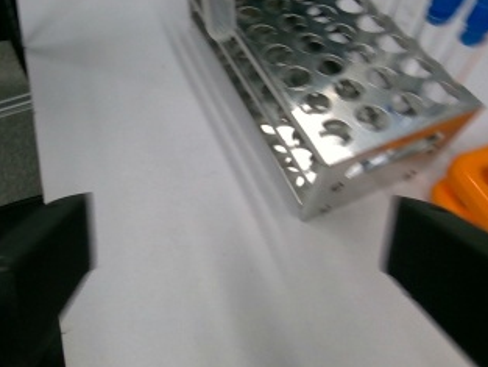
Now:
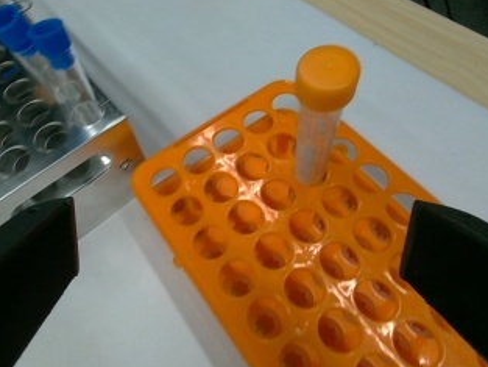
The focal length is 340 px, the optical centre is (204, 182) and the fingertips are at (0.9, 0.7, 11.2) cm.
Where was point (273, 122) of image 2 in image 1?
out of view
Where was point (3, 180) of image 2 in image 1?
[366, 133]
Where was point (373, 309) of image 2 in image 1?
out of view
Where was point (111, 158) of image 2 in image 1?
[435, 141]
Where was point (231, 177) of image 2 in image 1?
out of view
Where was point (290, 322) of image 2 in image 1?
out of view
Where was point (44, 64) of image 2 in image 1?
[452, 36]
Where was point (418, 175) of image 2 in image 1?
out of view
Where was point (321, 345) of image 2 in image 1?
out of view
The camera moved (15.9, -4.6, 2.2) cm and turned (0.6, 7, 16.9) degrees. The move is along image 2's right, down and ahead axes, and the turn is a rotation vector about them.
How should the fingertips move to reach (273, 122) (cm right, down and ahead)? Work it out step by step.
Same point in image 1: out of view, so can't triangulate
Depth by eye ≈ 20.6 cm
Right of the camera = (x - centre x) * depth / focal length = (273 - 204) * 20.6 / 340 = 4.2 cm
Down from the camera = (y - centre y) * depth / focal length = (122 - 182) * 20.6 / 340 = -3.6 cm
Offset = (right, down, depth) - fingertips = (4.2, -3.6, 20.6) - (0.9, 0.7, 11.2) = (3.3, -4.3, 9.4) cm
Between the fingers? no
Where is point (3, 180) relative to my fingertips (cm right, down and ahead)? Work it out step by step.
Same point in image 1: (366, 133)
Lens distortion: small
With the camera's turn undone = (366, 133) rotated by (-0.6, -7, -16.9) degrees = (299, 102)
Parallax in x = 299 - 3 = 296 px
Pixels from centre = 299 - 204 = 95 px
Depth = (focal length * move right - pixels from centre * move ahead) / parallax = (340 * 15.9 - 95 * 2.2) / 296 = (5406 - 209) / 296 = 5197 / 296 = 17.6 cm
Right of the camera = (x - centre x) * depth / focal length = (3 - 204) * 17.6 / 340 = -10.4 cm
Down from the camera = (y - centre y) * depth / focal length = (180 - 182) * 17.6 / 340 = -0.1 cm
Offset = (right, down, depth) - fingertips = (-10.4, -0.1, 17.6) - (0.9, 0.7, 11.2) = (-11.3, -0.8, 6.4) cm
Between the fingers? no
